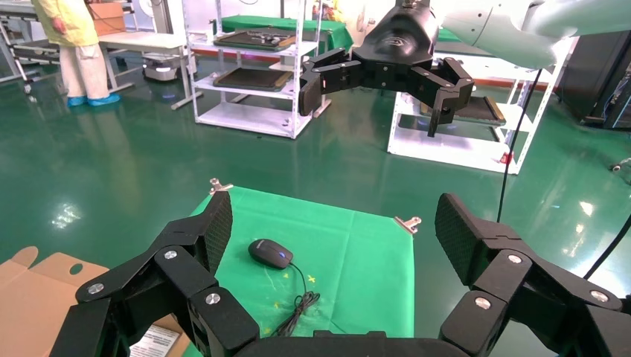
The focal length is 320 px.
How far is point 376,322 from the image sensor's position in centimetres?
60.9

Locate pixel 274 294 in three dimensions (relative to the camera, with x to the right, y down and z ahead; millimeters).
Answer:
(-82, 225, 645)

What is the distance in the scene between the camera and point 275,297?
2.104ft

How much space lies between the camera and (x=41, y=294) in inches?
24.27

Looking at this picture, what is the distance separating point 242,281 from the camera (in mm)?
667

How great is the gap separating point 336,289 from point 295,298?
0.288 feet

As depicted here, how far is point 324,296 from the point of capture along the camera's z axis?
0.650 meters

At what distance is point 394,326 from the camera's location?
23.75 inches

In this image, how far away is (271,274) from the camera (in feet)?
2.256

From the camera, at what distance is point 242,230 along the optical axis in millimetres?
786

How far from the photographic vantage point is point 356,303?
641mm

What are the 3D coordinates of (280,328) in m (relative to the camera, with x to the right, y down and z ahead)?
(-0.065, 0.264, 0.582)

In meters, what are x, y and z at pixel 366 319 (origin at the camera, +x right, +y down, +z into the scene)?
(0.095, 0.260, 0.612)
